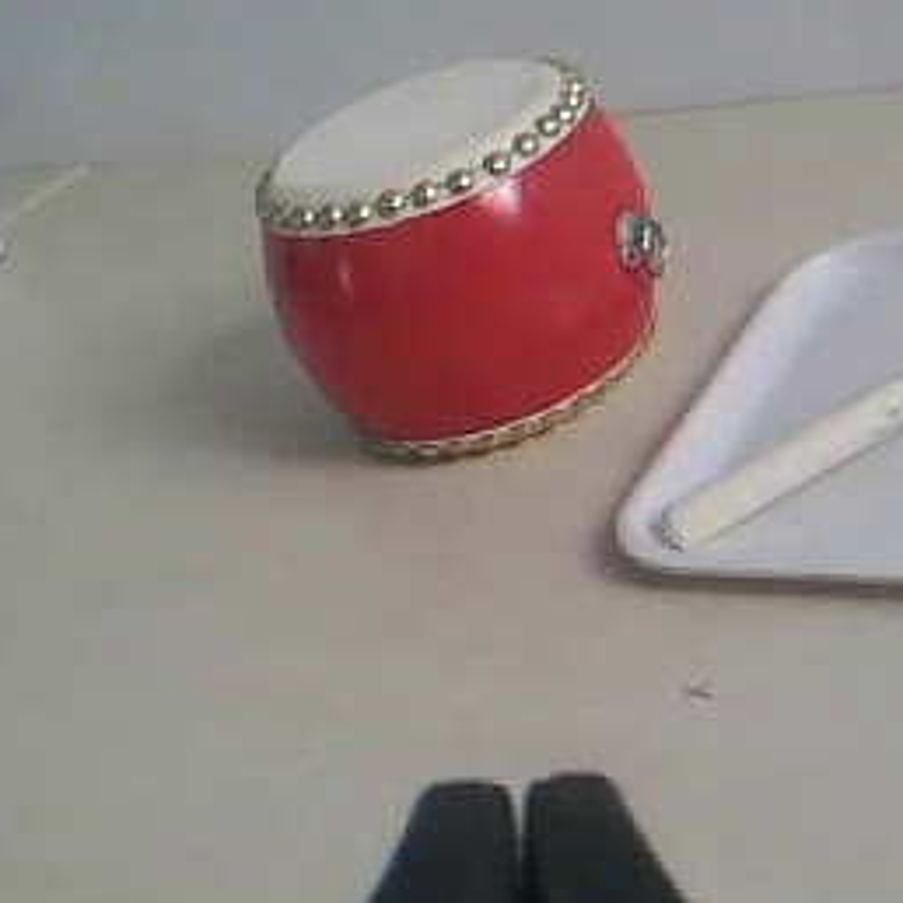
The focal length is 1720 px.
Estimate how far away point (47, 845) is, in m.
0.507
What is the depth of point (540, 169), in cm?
57.2
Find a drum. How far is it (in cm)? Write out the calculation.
Position in the image: (460, 232)
Edge pixels: (291, 346), (638, 172)
Span in pixels = √((638 − 291)² + (346 − 172)²) = 388 px
Physical span ≈ 13.8 cm
Depth = focal length × physical span / span in pixels = 1720 × 13.8 / 388 = 61.2 cm
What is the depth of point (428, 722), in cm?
49.2
